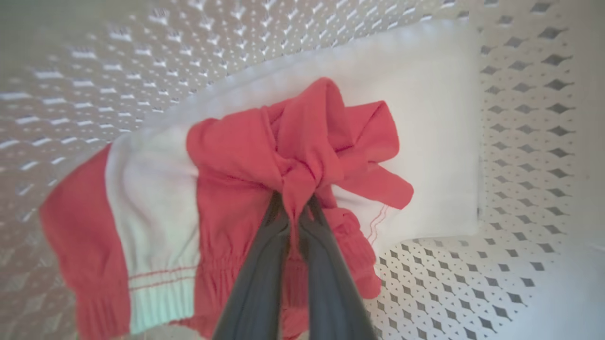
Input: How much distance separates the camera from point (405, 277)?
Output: From where the picture was taken, point (405, 277) is about 19.4 cm away.
